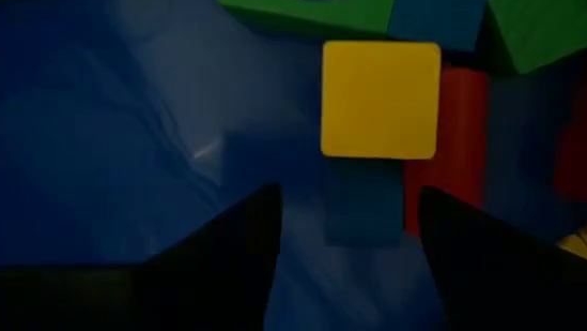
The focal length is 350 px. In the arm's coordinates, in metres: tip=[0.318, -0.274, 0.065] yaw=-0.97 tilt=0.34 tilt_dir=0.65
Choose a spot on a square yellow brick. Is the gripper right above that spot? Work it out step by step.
Square yellow brick: at (380, 99)
Spot straight below the gripper: (348, 188)
Offset right in the picture: about 0.005 m
Offset up in the picture: about 0.029 m
Picture right, in the arm's axes = (cos(yaw), sin(yaw)) = (cos(-0.97), sin(-0.97)) = (0.565, -0.825)
Picture up, in the arm's axes = (-sin(yaw), cos(yaw)) = (0.825, 0.565)
Move = offset right * picture right + offset up * picture up = 0.005 * (0.565, -0.825) + 0.029 * (0.825, 0.565) = (0.027, 0.012) m
Goal = tip + move = (0.318, -0.274) + (0.027, 0.012) = (0.345, -0.262) m
Distance to move = sqrt(0.027^2 + 0.012^2) = 0.030 m
Lined up (within 0.02 m)? 0.030 >= 0.02, so no
